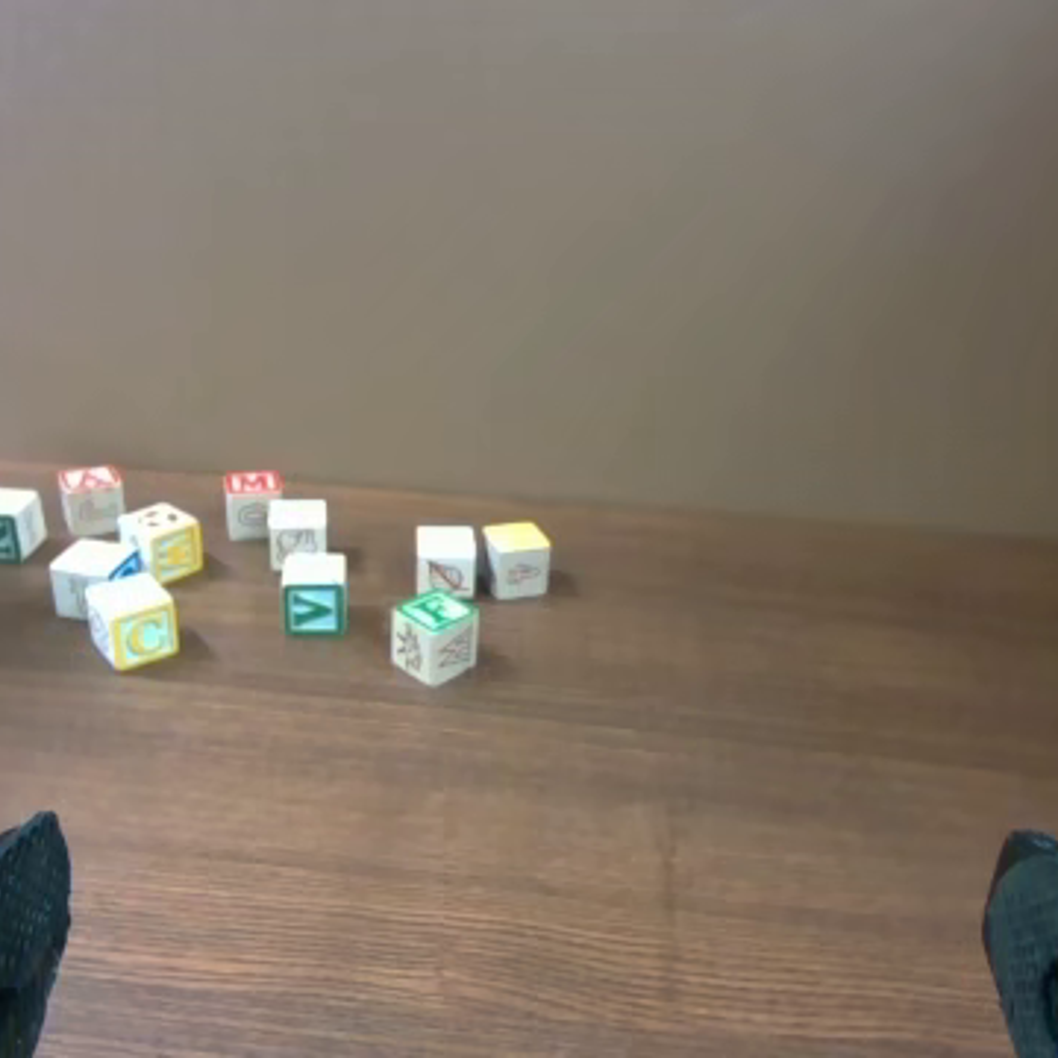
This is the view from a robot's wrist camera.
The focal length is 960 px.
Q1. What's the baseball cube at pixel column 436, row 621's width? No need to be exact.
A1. About 39 millimetres, judging by the image.

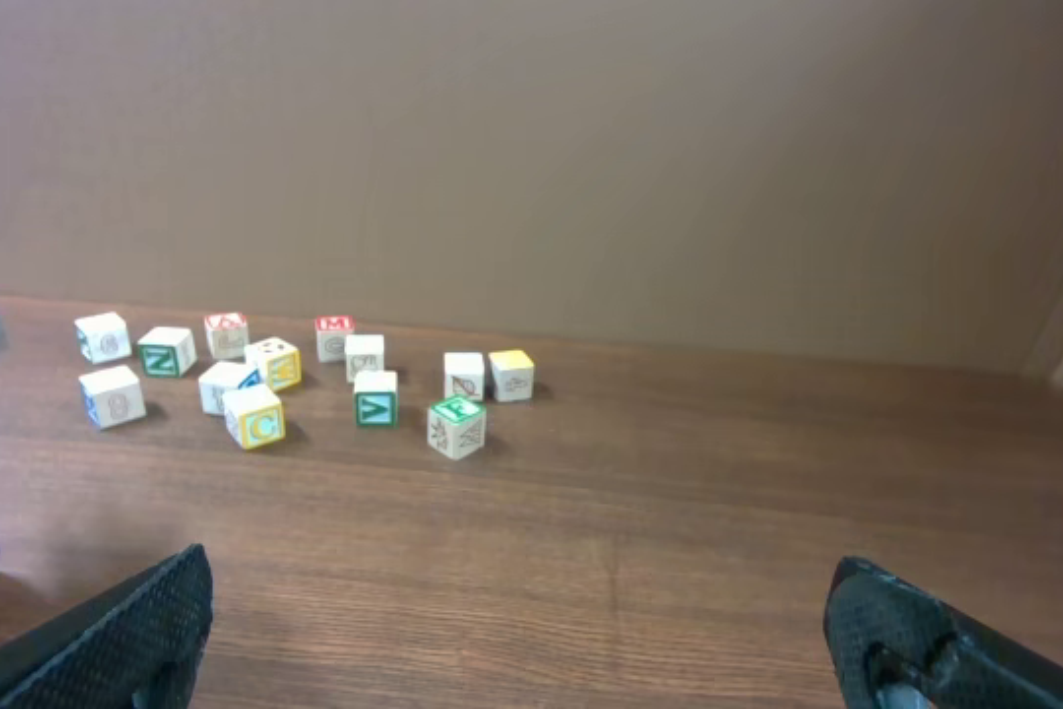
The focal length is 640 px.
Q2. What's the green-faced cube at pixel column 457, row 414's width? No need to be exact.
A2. About 40 millimetres, judging by the image.

